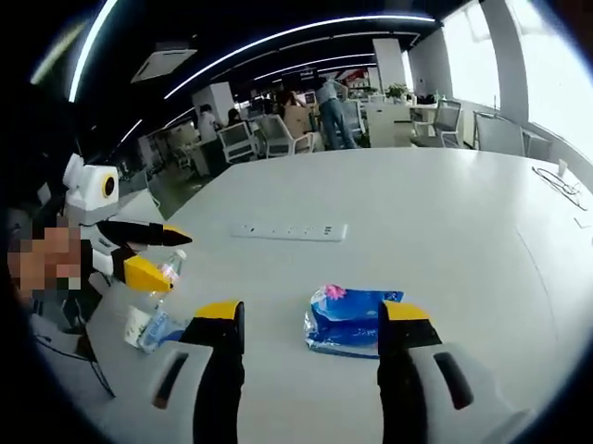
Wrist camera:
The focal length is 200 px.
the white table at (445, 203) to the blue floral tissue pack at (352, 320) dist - 0.38 m
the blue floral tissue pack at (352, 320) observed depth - 0.23 m
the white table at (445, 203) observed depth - 0.40 m
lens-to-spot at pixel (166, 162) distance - 4.23 m
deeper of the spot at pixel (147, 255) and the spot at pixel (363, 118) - the spot at pixel (363, 118)
